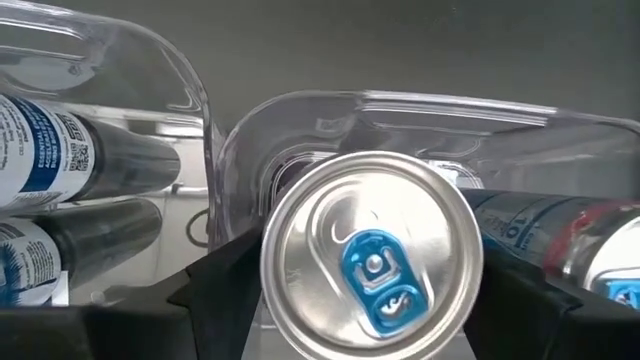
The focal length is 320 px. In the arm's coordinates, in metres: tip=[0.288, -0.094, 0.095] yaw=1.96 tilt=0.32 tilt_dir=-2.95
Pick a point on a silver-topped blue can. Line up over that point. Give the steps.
Silver-topped blue can: pixel (372, 264)
Spot straight below the gripper: (351, 237)
Offset right in the picture ≈ -0.001 m
Offset up in the picture ≈ 0.000 m
Picture right, in the arm's axes = (cos(yaw), sin(yaw)) = (cos(1.96), sin(1.96)) = (-0.379, 0.925)
Picture up, in the arm's axes = (-sin(yaw), cos(yaw)) = (-0.925, -0.379)
Move = offset right * picture right + offset up * picture up = -0.001 * (-0.379, 0.925) + 0.000 * (-0.925, -0.379) = (0.000, -0.001) m
Goal = tip + move = (0.288, -0.094) + (0.000, -0.001) = (0.288, -0.095) m
Distance to move = sqrt(0.000^2 + (-0.001)^2) = 0.001 m
Lined up before moving (within 0.02 m)? 0.001 < 0.02, so yes
